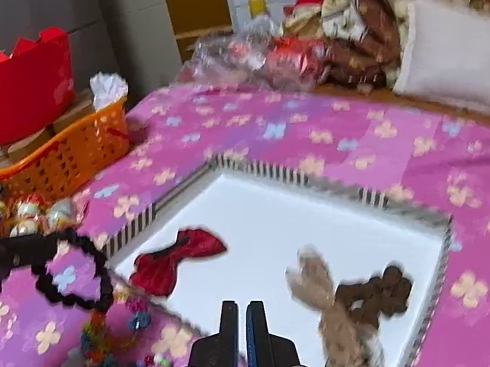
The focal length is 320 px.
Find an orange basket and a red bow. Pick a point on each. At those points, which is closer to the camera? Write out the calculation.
Orange basket: at (96, 140), depth: about 56.2 cm
Red bow: at (154, 274), depth: about 33.1 cm
Comparison: 33.1 < 56.2
Closer: red bow
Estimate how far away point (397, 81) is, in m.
0.728
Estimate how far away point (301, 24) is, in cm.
87.2
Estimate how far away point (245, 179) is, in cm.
44.9
